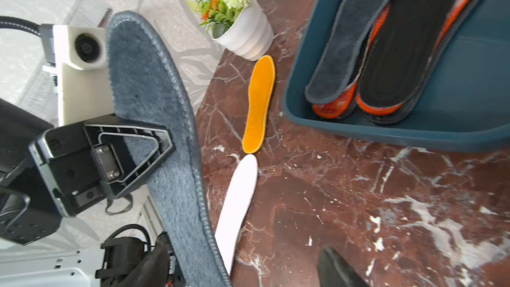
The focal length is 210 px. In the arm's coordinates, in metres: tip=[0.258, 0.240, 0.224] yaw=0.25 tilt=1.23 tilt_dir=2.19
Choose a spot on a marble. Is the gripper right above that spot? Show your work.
Marble: at (436, 222)
Where the gripper would land: (391, 277)
Gap right in the picture ≈ 0.054 m
Gap up in the picture ≈ 0.042 m
Picture right, in the arm's axes = (cos(yaw), sin(yaw)) = (cos(0.25), sin(0.25)) = (0.969, 0.247)
Picture up, in the arm's axes = (-sin(yaw), cos(yaw)) = (-0.247, 0.969)
Move = gap right × picture right + gap up × picture up = 0.054 × (0.969, 0.247) + 0.042 × (-0.247, 0.969) = (0.042, 0.054) m
New position = tip + move = (0.258, 0.240) + (0.042, 0.054) = (0.300, 0.294) m
Length of the move = √(0.042² + 0.054²) = 0.068 m
Lined up (within 0.02 m)? 0.068 ≥ 0.02, so no
